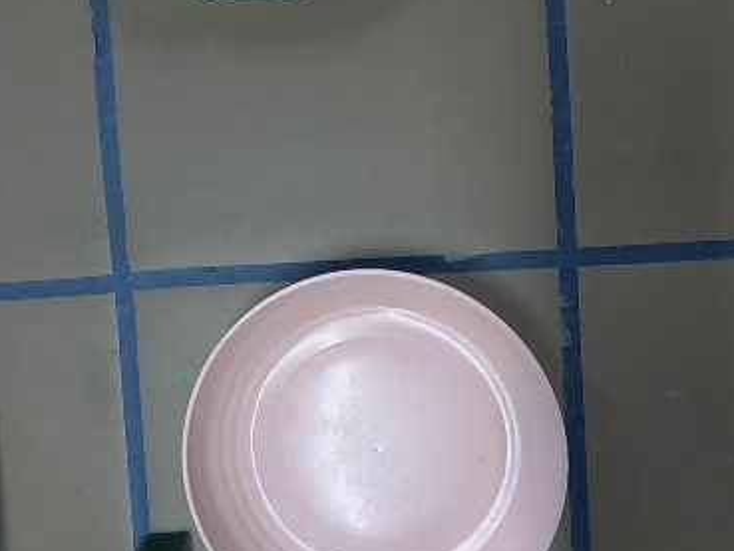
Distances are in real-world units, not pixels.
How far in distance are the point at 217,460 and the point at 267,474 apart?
29mm

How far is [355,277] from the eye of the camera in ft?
1.577

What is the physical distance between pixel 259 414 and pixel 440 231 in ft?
0.463

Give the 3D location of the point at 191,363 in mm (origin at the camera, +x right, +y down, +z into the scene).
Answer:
(-97, 48, 521)

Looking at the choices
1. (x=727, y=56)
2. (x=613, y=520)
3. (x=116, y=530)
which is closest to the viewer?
(x=727, y=56)

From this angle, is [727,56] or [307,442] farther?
[307,442]

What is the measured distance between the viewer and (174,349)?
521mm

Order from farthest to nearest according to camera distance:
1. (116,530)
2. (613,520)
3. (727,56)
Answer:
(116,530), (613,520), (727,56)

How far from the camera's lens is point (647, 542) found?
19.72 inches

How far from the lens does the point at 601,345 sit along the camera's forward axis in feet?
1.609

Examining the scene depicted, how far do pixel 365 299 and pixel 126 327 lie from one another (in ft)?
0.449

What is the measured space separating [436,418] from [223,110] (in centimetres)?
20.3

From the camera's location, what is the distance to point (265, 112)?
1.629 ft

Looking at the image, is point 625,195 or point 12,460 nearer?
point 625,195

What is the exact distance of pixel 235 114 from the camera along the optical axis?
49.8 cm

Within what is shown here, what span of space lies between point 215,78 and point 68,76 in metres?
0.082

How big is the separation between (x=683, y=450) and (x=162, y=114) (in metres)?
0.333

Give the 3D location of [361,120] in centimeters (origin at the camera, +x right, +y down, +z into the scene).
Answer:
(-0.3, -8.3, 49.1)

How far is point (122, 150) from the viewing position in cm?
50.8

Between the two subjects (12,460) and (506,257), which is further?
(12,460)

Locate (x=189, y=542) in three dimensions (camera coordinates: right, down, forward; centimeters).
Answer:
(-9.9, 14.9, 53.3)

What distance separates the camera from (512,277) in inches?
19.38

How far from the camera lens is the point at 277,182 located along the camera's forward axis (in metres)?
0.501
